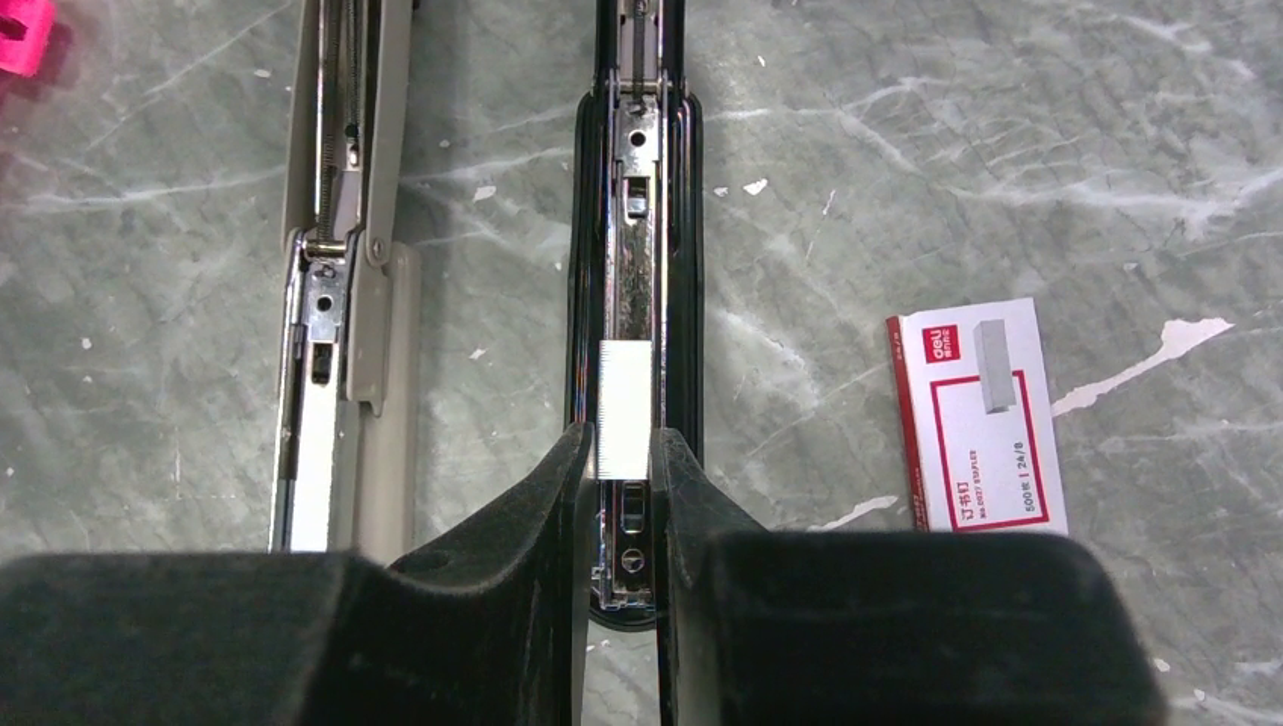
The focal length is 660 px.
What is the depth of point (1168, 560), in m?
0.192
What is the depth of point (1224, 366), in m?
0.194
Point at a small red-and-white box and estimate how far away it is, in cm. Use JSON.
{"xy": [964, 348], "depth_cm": 18.4}
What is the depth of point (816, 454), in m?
0.194
